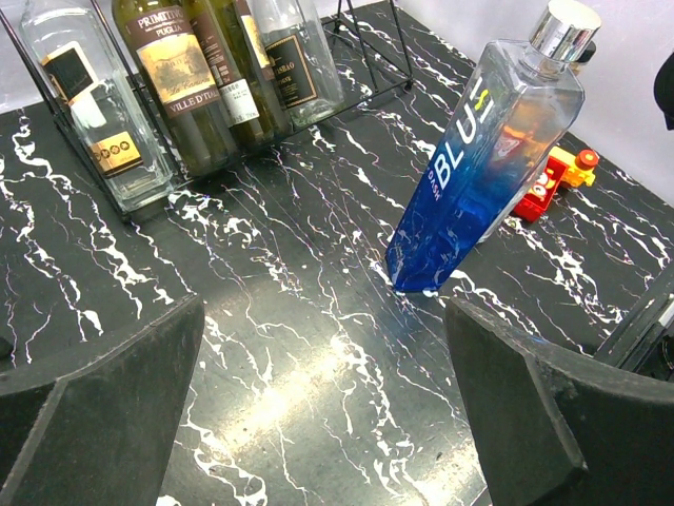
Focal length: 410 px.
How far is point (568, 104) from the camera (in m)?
0.270
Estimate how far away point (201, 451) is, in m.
0.367
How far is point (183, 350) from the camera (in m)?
0.125
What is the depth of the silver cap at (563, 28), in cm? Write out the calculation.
Physical span ~ 3.1 cm
Edge pixels: (541, 17), (588, 42)
Span in pixels = sqrt((588 - 541)**2 + (42 - 17)**2) = 53 px
Distance from the camera = focal length * physical span / span in pixels = 410 * 3.1 / 53 = 24.0 cm
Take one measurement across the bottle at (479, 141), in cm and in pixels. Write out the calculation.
Physical span ~ 7.4 cm
Edge pixels: (449, 126), (535, 169)
Span in pixels = sqrt((535 - 449)**2 + (169 - 126)**2) = 96 px
